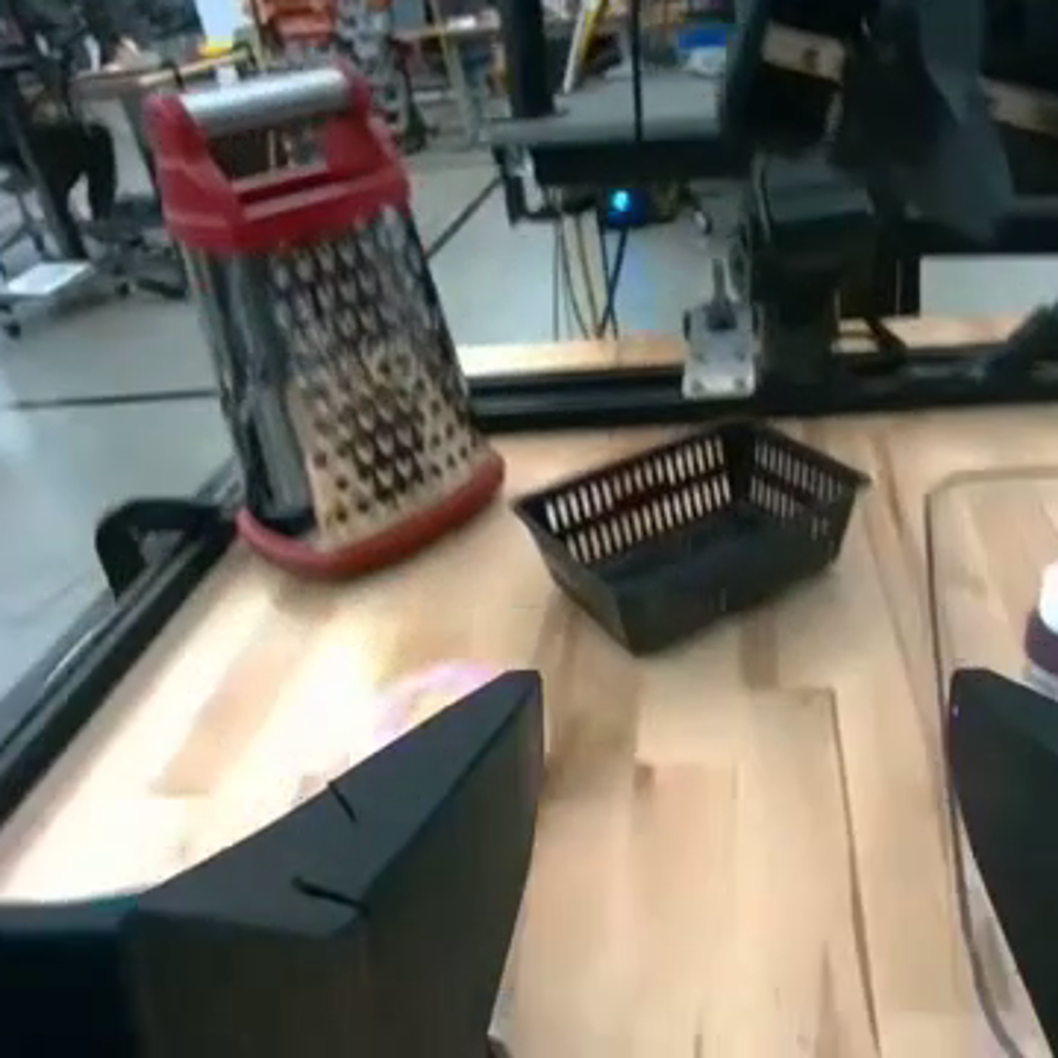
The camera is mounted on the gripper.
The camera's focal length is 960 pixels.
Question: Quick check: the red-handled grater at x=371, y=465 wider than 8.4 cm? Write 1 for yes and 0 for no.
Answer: 1

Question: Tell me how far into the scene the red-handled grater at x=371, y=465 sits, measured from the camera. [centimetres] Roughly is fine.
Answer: 53 cm

